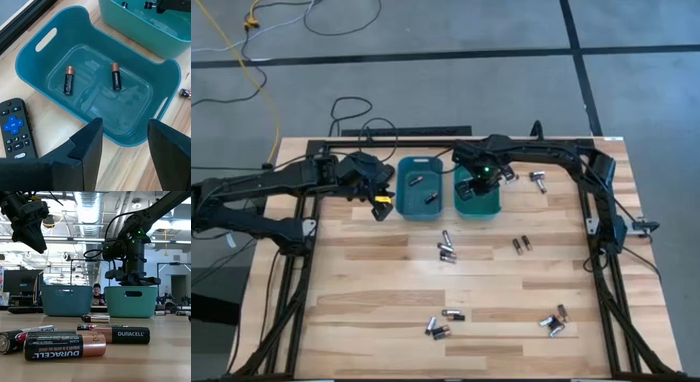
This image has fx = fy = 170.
**Sideways and up-down adjustment to point the claw at the black remote at (14, 127)? A rough figure will do. Write numbers in words.**
Left one hundred fifty-four millimetres; down seventy-two millimetres.

**How far must I push the gripper forward so the fingertips line up with the black remote at (14, 127)? A rough figure will do. Write numbers in words.**
One hundred twenty-five millimetres.

